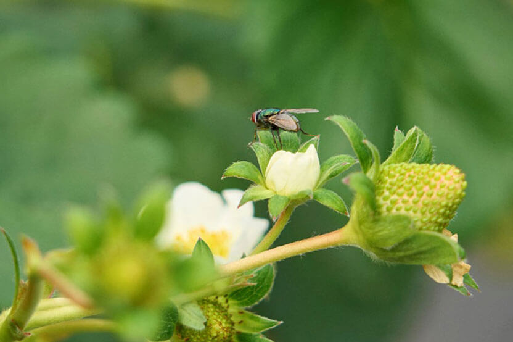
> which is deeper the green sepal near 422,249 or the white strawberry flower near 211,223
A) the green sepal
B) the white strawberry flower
B)
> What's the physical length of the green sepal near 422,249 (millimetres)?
14 mm.
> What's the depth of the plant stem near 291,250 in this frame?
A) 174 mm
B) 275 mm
A)
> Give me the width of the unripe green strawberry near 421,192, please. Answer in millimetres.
15 mm.
